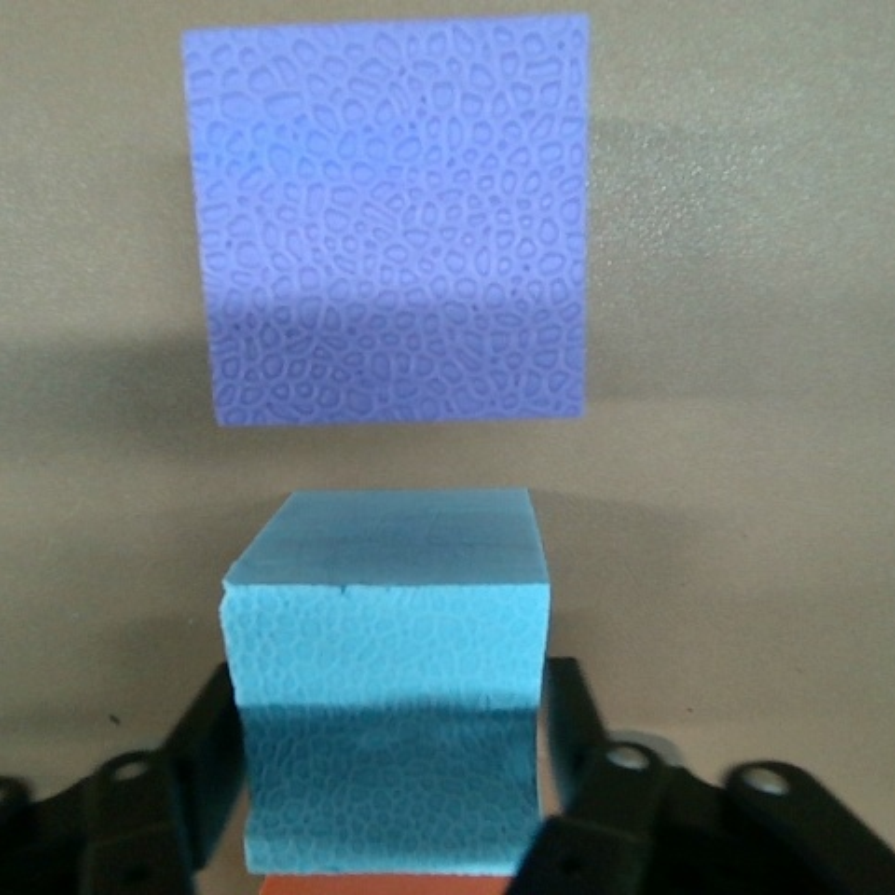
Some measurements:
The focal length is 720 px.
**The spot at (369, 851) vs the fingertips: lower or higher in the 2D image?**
Lower

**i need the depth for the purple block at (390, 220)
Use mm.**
Approximately 102mm

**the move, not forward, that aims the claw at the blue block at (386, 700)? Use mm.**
Left: 1mm and up: 19mm

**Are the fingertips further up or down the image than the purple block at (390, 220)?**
Down

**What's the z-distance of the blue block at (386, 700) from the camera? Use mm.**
Approximately 128mm

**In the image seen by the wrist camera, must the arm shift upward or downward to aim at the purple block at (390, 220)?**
Up

